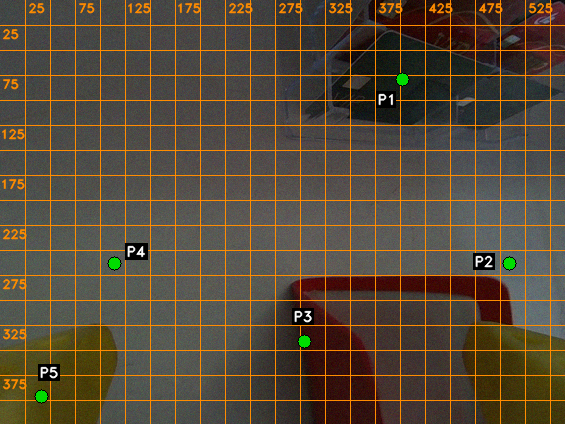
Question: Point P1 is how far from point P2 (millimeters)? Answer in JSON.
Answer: {"estimate_mm": 221}

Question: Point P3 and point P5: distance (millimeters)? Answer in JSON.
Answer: {"estimate_mm": 110}

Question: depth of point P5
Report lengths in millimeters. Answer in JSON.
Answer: {"estimate_mm": 69}

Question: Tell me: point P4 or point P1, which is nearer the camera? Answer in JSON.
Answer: {"estimate": "point P4"}

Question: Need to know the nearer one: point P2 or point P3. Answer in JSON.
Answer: {"estimate": "point P3"}

